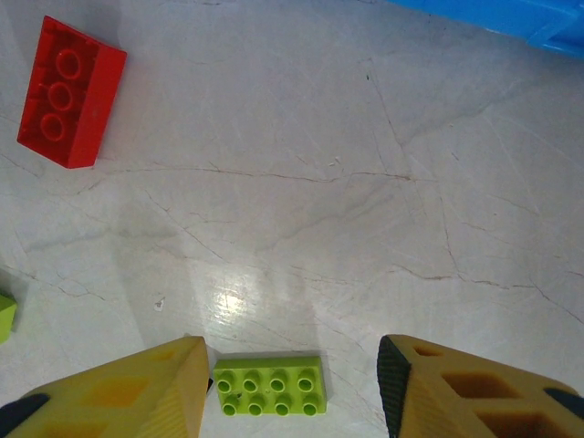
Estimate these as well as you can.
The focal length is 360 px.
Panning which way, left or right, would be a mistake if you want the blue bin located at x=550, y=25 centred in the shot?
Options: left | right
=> left
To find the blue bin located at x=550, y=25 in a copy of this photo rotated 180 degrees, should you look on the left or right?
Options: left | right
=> left
